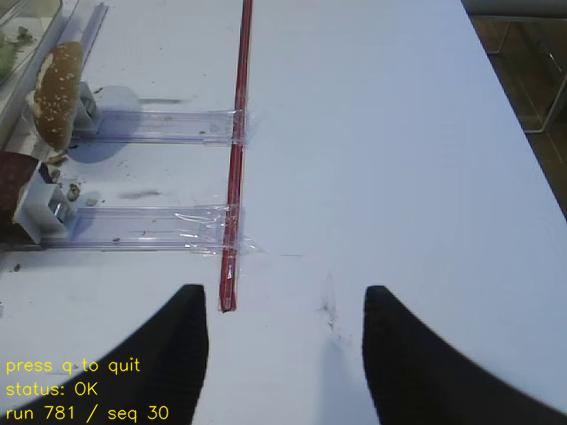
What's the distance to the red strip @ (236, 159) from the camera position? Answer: 14.9 inches.
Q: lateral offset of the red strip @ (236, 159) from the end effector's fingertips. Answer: Left 1.6 inches.
